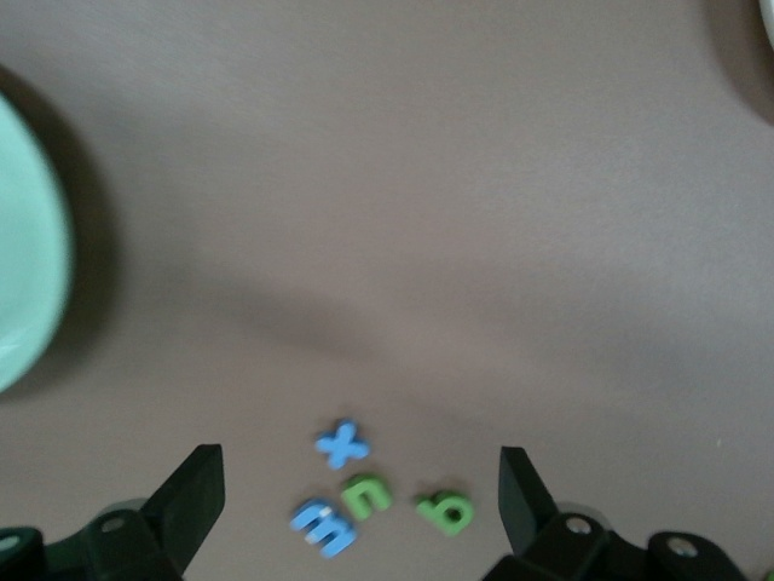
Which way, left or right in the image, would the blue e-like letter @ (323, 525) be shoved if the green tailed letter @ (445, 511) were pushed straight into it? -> Left.
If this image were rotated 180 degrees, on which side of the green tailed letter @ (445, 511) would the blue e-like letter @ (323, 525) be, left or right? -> Right.
